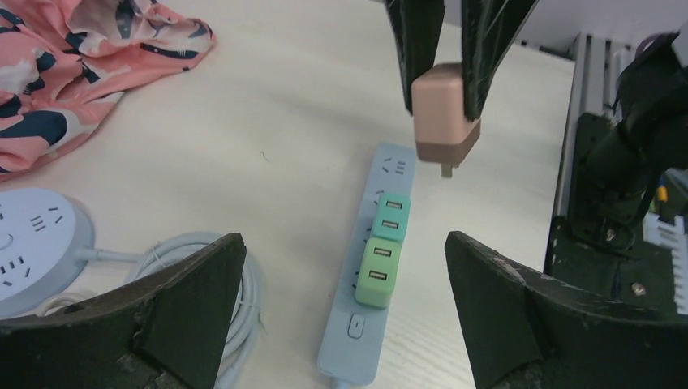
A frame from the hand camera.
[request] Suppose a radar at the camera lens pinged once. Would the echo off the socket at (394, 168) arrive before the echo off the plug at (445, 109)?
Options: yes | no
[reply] no
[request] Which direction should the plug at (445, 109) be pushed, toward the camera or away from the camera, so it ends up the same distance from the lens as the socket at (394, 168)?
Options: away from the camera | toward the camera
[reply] away from the camera
